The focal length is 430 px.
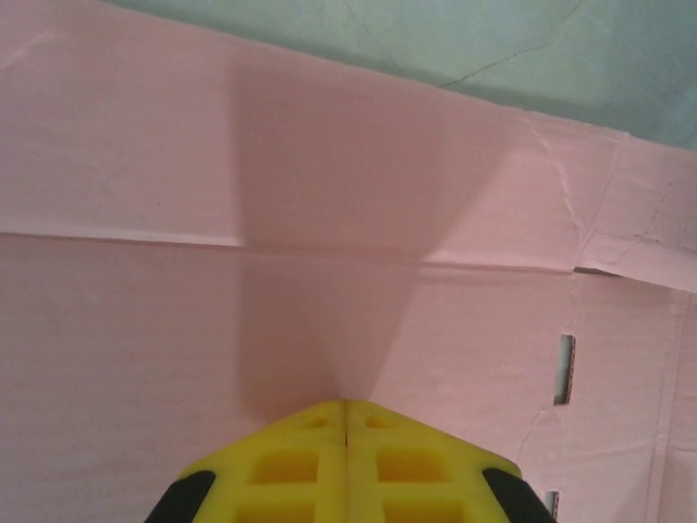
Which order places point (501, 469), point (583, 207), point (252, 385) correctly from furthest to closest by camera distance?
point (583, 207)
point (252, 385)
point (501, 469)

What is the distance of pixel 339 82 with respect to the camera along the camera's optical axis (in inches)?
3.52

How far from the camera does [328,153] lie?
89mm

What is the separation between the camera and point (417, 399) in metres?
0.10

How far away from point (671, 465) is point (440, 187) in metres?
0.13

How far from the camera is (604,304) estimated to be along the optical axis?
12.4 centimetres

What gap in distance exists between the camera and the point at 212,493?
0.06m

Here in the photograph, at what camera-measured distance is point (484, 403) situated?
0.11 m

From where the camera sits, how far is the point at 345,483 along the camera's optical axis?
0.06 m

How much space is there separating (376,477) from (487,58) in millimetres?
98

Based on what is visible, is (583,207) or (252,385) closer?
(252,385)

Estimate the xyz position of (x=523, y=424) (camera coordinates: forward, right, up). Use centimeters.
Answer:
(11.7, 5.0, -4.4)

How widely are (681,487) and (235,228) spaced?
16.5 cm

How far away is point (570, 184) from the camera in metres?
0.11

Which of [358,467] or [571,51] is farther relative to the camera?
[571,51]

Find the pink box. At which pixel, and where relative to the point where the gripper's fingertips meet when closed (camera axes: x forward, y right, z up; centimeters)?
(327, 163), offset (-0.3, -0.4, 5.6)

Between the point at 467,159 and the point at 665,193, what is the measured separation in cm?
7.6

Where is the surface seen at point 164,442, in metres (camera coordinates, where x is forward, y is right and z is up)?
(0.083, -0.035, -0.035)
